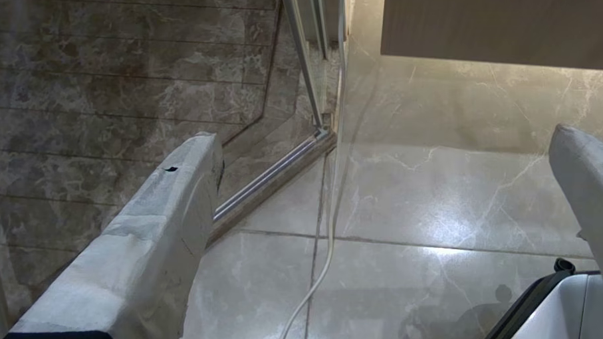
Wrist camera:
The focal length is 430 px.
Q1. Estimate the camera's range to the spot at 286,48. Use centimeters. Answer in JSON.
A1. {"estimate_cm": 76.7}

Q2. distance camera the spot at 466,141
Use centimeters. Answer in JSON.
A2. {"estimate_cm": 71.2}

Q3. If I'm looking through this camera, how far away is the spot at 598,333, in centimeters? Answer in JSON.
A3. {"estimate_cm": 40.7}

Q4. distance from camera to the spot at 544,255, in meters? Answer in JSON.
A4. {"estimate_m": 0.644}

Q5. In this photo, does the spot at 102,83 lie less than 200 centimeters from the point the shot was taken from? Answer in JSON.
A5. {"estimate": true}

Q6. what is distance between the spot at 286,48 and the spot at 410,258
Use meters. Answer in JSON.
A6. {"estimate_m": 0.418}

